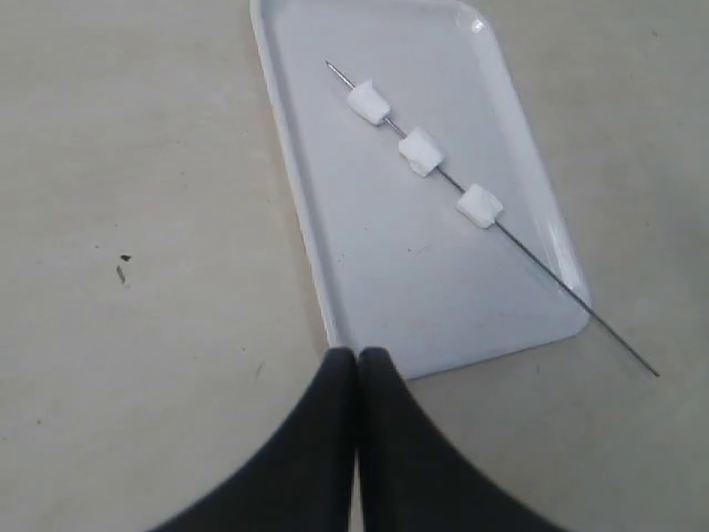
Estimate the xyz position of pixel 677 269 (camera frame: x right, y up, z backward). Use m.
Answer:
(0.251, -0.022, -0.427)

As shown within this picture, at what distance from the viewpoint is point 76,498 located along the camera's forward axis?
0.22 m

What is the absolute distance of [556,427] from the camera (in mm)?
331

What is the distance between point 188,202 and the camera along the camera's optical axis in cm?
28.9

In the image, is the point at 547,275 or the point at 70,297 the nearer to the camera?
the point at 70,297

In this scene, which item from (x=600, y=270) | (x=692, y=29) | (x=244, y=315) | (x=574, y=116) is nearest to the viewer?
(x=244, y=315)

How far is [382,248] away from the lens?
324 mm

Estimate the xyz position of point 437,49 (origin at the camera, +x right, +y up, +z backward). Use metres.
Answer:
(0.062, 0.142, -0.406)

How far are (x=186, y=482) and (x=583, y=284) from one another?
0.28 metres

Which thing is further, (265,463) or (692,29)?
(692,29)

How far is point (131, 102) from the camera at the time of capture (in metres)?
0.30

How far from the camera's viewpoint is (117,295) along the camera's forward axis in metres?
0.26

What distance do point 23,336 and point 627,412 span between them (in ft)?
1.14

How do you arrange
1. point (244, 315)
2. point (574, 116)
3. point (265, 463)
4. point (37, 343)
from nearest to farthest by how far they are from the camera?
point (265, 463) < point (37, 343) < point (244, 315) < point (574, 116)

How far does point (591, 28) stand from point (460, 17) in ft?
0.52

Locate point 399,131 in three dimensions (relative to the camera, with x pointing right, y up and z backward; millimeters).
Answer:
(31, 73, -360)

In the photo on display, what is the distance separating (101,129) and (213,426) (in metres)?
0.16

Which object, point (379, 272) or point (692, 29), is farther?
point (692, 29)

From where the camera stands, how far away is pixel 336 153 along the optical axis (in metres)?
0.34

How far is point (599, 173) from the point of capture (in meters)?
0.43

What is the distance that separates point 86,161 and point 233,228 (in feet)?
0.26

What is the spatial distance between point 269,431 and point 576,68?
393 mm

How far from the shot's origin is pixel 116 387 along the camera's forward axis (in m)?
0.24
